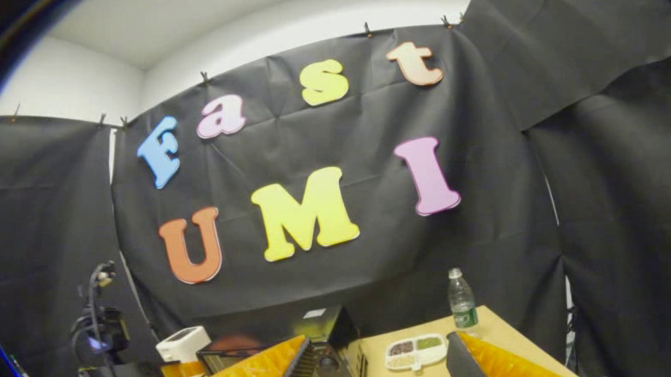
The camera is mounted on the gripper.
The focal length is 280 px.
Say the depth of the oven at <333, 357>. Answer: roughly 423 millimeters
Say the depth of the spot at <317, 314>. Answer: roughly 629 millimeters
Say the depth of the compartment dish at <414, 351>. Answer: roughly 563 millimeters
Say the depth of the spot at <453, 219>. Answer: roughly 888 millimeters
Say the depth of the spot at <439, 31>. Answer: roughly 1060 millimeters
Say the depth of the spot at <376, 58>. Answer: roughly 1079 millimeters
